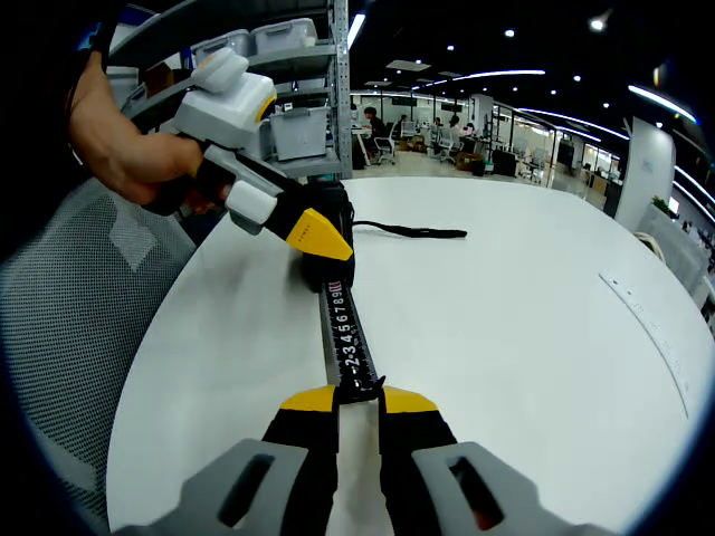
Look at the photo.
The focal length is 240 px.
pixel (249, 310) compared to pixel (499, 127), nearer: pixel (249, 310)
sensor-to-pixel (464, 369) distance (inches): 5.6
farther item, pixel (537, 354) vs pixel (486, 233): pixel (486, 233)
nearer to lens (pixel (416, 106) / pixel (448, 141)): pixel (448, 141)
